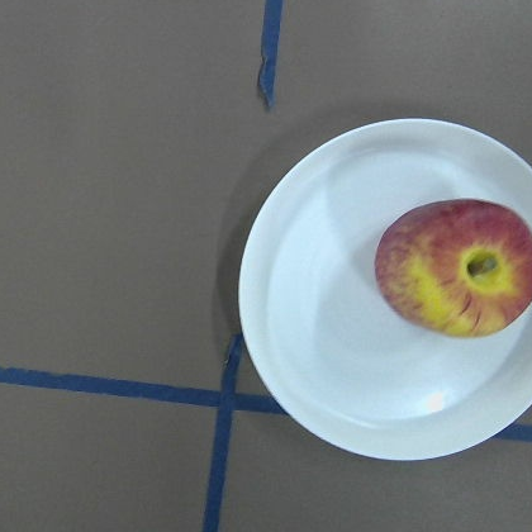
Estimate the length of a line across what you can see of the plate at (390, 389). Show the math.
Physical size ~ 19.3 cm
Edges: (407, 119), (407, 459)
Size in the image = 459 - 119 = 340 px
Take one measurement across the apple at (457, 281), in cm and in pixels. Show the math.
Physical size ~ 6.7 cm
Edges: (457, 199), (457, 336)
Size in the image = 336 - 199 = 137 px
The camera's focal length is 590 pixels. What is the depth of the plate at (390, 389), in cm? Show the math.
Depth = focal length * physical size / size in the image = 590 * 19.3 / 340 = 33.5 cm
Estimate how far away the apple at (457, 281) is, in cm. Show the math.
Depth = focal length * physical size / size in the image = 590 * 6.7 / 137 = 28.9 cm
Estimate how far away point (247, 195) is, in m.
0.347
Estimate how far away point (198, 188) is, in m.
0.348
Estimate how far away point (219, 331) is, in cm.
34.9
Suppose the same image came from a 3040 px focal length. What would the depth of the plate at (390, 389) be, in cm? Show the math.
Depth = focal length * physical size / size in the image = 3040 * 19.3 / 340 = 172.6 cm
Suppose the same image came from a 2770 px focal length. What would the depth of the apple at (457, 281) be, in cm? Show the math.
Depth = focal length * physical size / size in the image = 2770 * 6.7 / 137 = 135.5 cm
